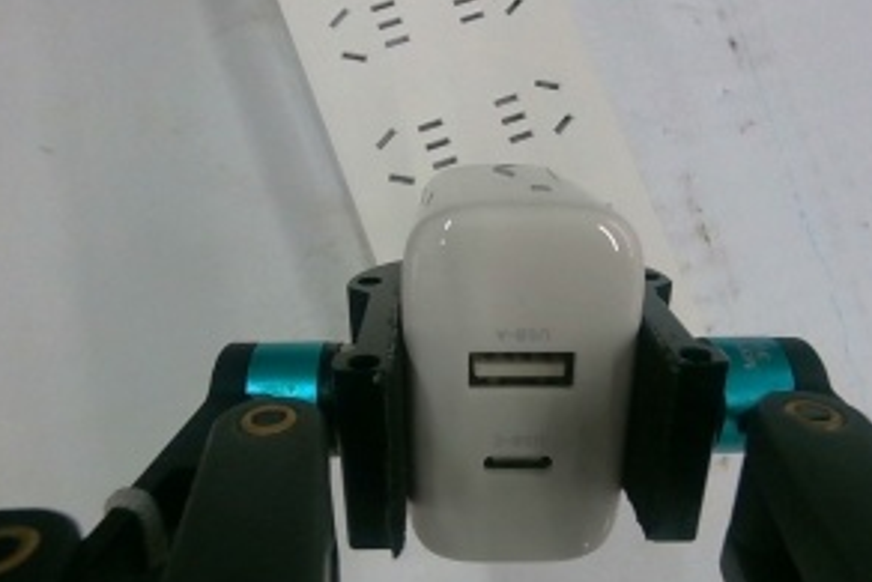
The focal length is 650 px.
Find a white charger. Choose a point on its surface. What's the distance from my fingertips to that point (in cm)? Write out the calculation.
Where the fingertips would meet: pixel (501, 389), depth ≈ 11.2 cm
White charger: pixel (521, 392), depth ≈ 9.5 cm
Ahead = object depth - fingertip depth = 9.5 - 11.2 = -1.7 cm
Right of the fingertips ≈ 0.2 cm
Down from the fingertips ≈ -0.1 cm
Distance = sqrt(ahead^2 + right^2 + down^2) = sqrt((-1.7)^2 + 0.2^2 + (-0.1)^2) = 1.7 cm
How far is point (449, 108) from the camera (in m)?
0.201
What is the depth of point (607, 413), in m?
0.097
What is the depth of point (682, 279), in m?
0.230
